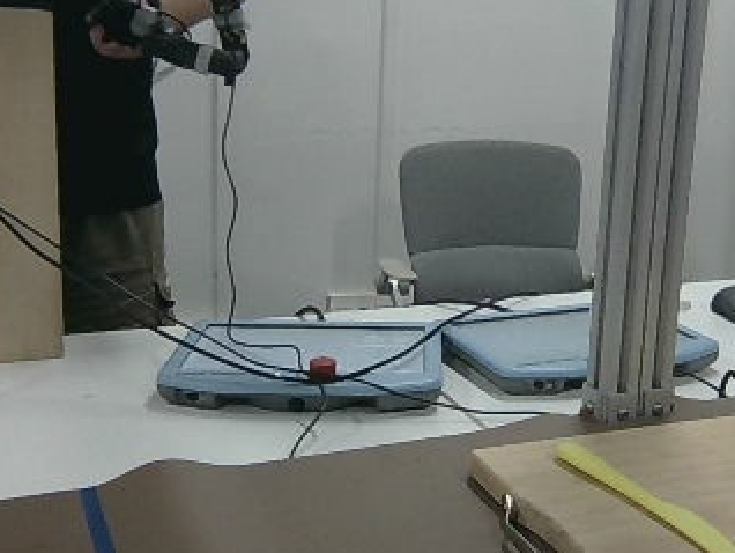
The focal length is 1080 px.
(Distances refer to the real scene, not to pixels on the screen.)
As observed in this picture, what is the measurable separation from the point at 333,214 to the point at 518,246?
1.757 ft

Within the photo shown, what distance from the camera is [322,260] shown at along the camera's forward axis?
280.7 centimetres

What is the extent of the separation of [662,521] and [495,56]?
2349mm

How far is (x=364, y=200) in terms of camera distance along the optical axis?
2.811 meters

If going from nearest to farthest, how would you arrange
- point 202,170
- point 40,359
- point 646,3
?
point 646,3 → point 40,359 → point 202,170

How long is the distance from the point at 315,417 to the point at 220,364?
14.1 centimetres

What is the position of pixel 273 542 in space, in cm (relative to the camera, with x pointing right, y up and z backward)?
(-5.3, -15.3, -63.0)

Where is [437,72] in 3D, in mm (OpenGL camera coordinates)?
(185, 532, -2797)

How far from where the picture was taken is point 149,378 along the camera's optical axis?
1216mm

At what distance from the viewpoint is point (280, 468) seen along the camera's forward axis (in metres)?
0.731

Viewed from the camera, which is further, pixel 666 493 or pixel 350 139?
pixel 350 139

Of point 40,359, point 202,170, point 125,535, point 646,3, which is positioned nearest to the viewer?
point 125,535

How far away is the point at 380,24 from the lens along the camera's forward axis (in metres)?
2.705

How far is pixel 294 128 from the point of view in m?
2.694

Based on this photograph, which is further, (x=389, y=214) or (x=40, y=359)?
(x=389, y=214)

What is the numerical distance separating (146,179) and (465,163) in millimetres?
942

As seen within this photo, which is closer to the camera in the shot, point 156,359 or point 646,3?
point 646,3

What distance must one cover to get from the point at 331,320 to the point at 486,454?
655 millimetres

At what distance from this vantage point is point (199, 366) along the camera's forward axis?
1.173 m

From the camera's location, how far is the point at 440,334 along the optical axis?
1285 millimetres

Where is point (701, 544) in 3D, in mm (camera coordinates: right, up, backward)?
(185, -149, -586)

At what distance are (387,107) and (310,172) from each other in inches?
10.21

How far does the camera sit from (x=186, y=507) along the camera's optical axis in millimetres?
670
